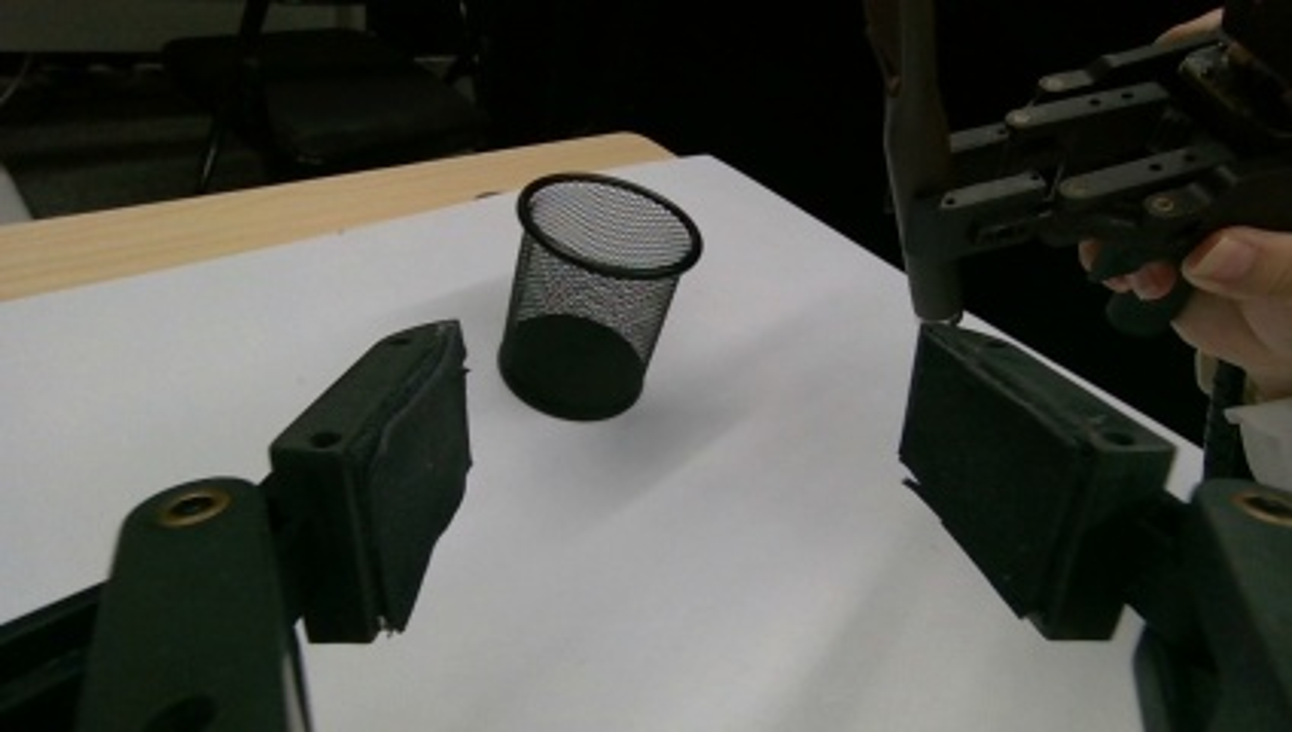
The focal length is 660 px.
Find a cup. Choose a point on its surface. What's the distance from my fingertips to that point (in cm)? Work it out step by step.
Where the fingertips would meet: at (705, 404), depth: about 11.2 cm
Cup: at (610, 245), depth: about 36.4 cm
Forward = object depth - fingertip depth = 36.4 - 11.2 = 25.2 cm
Right of the fingertips: about -2.8 cm
Down from the fingertips: about -7.2 cm
Distance = sqrt(forward^2 + right^2 + down^2) = sqrt(25.2^2 + (-2.8)^2 + (-7.2)^2) = 26.4 cm
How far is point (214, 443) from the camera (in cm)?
28.2
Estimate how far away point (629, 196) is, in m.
0.350
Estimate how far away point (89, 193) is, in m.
1.391
